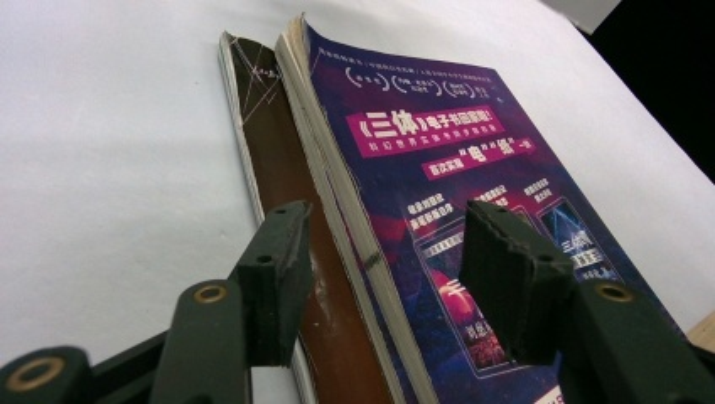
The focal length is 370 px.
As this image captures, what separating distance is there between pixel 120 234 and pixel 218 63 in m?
0.11

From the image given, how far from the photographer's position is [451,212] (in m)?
0.18

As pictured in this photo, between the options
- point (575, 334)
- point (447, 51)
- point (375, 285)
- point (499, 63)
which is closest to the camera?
point (575, 334)

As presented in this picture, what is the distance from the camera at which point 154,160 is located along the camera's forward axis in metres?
0.15

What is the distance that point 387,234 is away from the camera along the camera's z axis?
0.495 feet

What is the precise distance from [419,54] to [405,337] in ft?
0.76

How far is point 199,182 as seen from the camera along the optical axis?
0.491 feet

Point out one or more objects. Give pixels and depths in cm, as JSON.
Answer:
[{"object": "purple magazine", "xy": [473, 159], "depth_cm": 21.3}]

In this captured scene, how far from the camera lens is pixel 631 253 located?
273 mm

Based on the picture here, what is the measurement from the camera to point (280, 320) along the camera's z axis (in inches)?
2.83

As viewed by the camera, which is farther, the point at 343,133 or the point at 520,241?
the point at 343,133

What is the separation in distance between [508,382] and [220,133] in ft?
0.53

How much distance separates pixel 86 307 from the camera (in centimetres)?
11.0

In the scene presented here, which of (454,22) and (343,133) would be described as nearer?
(343,133)

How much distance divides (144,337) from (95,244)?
36mm

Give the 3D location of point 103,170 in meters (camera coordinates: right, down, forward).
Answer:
(-0.094, -0.012, 0.135)

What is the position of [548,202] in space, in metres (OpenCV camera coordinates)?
(0.119, 0.000, 0.222)

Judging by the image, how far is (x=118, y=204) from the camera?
13.1 cm
